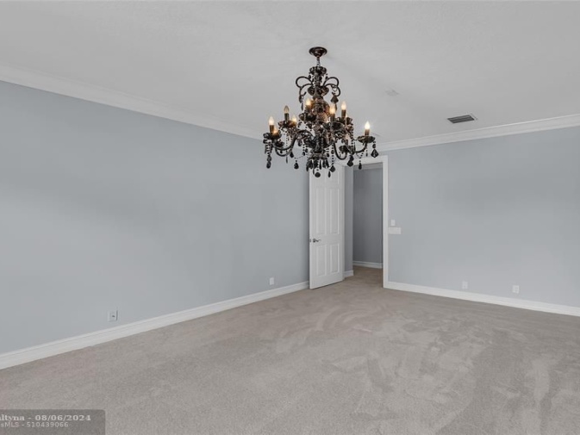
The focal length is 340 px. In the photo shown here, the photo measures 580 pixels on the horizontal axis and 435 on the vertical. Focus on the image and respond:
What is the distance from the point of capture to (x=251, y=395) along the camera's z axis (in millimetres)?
2611

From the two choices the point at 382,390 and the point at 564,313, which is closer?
the point at 382,390

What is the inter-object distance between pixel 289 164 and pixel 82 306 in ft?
11.5

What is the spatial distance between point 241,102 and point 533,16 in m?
2.88

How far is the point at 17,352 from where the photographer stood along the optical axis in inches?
132

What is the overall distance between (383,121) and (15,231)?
4178mm

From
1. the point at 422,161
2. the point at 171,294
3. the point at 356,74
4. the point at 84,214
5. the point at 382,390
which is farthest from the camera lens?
the point at 422,161

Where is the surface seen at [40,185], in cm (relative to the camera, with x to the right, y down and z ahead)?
(-229, -30, 344)

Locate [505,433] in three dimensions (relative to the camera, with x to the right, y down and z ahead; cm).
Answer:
(133, 133, 200)

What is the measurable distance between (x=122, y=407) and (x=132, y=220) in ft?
6.70

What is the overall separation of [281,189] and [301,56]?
3.02 m

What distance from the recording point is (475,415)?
2.21 meters

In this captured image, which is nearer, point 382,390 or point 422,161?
point 382,390

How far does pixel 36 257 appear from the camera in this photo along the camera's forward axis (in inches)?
135

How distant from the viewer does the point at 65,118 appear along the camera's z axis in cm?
358

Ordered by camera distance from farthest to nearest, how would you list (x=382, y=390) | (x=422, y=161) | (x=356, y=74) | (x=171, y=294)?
1. (x=422, y=161)
2. (x=171, y=294)
3. (x=356, y=74)
4. (x=382, y=390)

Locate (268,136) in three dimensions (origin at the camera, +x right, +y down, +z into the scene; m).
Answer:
(-0.15, -0.62, 2.68)

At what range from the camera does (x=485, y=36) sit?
2353mm

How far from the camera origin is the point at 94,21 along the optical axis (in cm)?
244

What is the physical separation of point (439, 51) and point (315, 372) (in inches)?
111

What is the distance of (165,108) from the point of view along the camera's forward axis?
4251 mm

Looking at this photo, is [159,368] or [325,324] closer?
[159,368]

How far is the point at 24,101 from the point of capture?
3.38m
